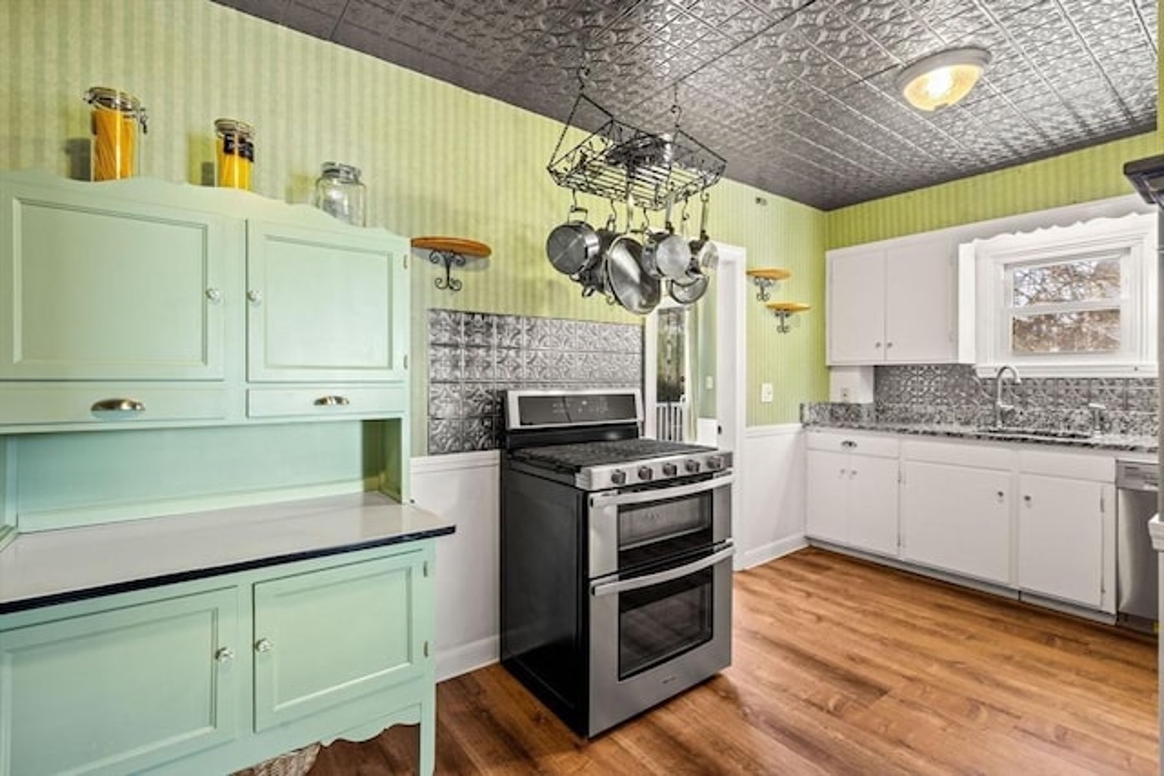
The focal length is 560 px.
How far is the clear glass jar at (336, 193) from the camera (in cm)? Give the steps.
Edges: (341, 162), (341, 220)
Real span ≈ 20.8 cm
Apparent span = 220 - 162 = 58 px
Distance = focal length * real span / apparent span = 560 * 20.8 / 58 = 200.8 cm
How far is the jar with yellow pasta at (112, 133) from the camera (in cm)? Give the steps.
Edges: (111, 87), (119, 179)
Real span ≈ 26.2 cm
Apparent span = sqrt((119 - 111)^2 + (179 - 87)^2) = 92 px
Distance = focal length * real span / apparent span = 560 * 26.2 / 92 = 159.5 cm
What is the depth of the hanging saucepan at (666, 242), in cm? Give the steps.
Edges: (670, 199), (667, 280)
Real span ≈ 36.3 cm
Apparent span = sqrt((670 - 667)^2 + (280 - 199)^2) = 81 px
Distance = focal length * real span / apparent span = 560 * 36.3 / 81 = 251.0 cm
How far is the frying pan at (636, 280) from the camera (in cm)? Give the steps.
Edges: (613, 239), (651, 312)
Real span ≈ 38.2 cm
Apparent span = sqrt((651 - 613)^2 + (312 - 239)^2) = 82 px
Distance = focal length * real span / apparent span = 560 * 38.2 / 82 = 260.9 cm
